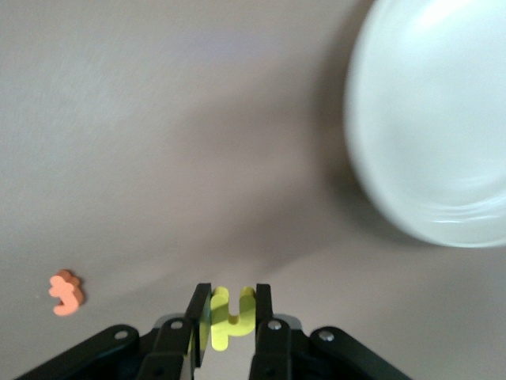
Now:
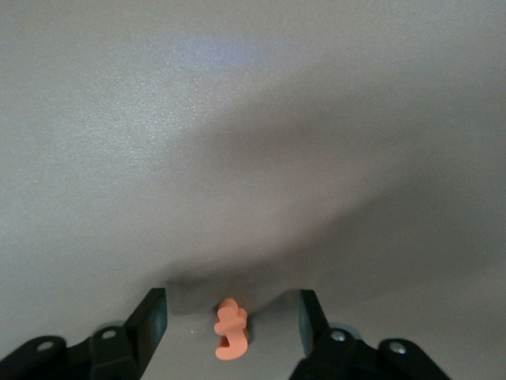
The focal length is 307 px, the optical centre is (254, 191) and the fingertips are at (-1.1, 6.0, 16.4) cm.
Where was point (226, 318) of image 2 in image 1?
[58, 284]
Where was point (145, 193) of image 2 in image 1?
out of view
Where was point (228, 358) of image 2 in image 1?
[64, 314]
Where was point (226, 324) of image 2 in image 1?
[59, 289]
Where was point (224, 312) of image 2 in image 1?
[55, 280]
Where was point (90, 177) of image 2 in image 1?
out of view
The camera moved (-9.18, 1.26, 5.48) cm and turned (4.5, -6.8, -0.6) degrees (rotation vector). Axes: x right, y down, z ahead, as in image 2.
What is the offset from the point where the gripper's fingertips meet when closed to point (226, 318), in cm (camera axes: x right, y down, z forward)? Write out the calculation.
Same point in image 1: (58, 284)
Lens distortion: small
Corrected for the turn = (58, 284) rotated by (-4.5, 6.8, 0.6) degrees = (101, 302)
Disparity in x = 101 - 226 = -125 px
Pixels from centre = 101 - 254 = -153 px
Depth = (focal length * move right - pixels from centre * move ahead) / disparity = (307 * (-9.18) - (-153) * 5.48) / (-125) = (-2818.26 - (-838.44)) / (-125) = -1979.82 / (-125) = 15.8 cm
Right of the camera = (x - centre x) * depth / focal length = (226 - 254) * 15.8 / 307 = -1.4 cm
Down from the camera = (y - centre y) * depth / focal length = (318 - 191) * 15.8 / 307 = 6.5 cm
Offset = (right, down, depth) - fingertips = (-1.4, 6.5, 15.8) - (-1.1, 6.0, 16.4) = (-0.3, 0.5, -0.6) cm
Between the fingers? yes
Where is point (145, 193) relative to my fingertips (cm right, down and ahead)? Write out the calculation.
Same point in image 1: out of view, so can't triangulate
Estimated depth ~ 14.9 cm
Right of the camera = (x - centre x) * depth / focal length = (145 - 254) * 14.9 / 307 = -5.3 cm
Down from the camera = (y - centre y) * depth / focal length = (193 - 191) * 14.9 / 307 = 0.1 cm
Offset = (right, down, depth) - fingertips = (-5.3, 0.1, 14.9) - (-1.1, 6.0, 16.4) = (-4.2, -5.9, -1.5) cm
Between the fingers? no
